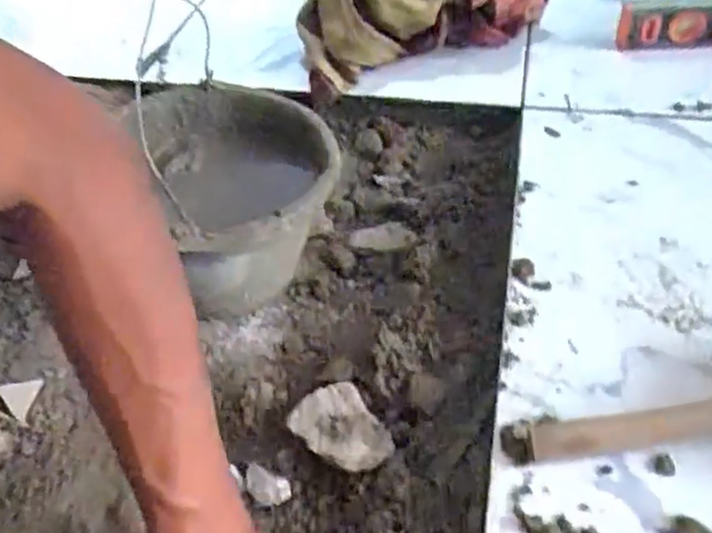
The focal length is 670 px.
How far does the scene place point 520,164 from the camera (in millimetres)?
725

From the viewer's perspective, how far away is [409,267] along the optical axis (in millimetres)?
705

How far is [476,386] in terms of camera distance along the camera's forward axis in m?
0.572

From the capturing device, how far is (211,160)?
694 millimetres

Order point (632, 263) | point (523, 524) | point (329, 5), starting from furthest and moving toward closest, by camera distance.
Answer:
1. point (329, 5)
2. point (632, 263)
3. point (523, 524)

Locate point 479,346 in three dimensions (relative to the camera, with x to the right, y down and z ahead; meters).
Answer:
(0.109, 0.070, 0.597)

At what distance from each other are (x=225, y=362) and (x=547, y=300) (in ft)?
1.010

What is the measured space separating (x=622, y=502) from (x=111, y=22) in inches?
46.18

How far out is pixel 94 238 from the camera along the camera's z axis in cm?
31.4

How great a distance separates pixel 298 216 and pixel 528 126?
340mm

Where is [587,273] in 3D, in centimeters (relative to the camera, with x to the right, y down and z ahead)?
(21.2, 0.6, 61.3)

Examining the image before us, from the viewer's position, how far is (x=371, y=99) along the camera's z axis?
827 millimetres

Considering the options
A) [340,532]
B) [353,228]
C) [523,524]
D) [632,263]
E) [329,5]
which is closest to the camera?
[523,524]

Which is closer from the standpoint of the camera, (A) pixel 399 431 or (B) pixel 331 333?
(A) pixel 399 431

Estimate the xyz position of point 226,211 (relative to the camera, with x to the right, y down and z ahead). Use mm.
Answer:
(-136, -59, 711)

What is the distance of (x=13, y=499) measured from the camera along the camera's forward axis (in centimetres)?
58.6

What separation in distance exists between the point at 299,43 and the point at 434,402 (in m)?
0.549

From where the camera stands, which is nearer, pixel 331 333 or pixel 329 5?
pixel 331 333

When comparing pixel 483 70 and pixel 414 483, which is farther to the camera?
pixel 483 70

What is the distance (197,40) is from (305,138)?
0.327 meters

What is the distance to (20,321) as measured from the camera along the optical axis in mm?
703

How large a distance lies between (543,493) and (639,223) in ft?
0.966

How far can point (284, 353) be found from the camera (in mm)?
660
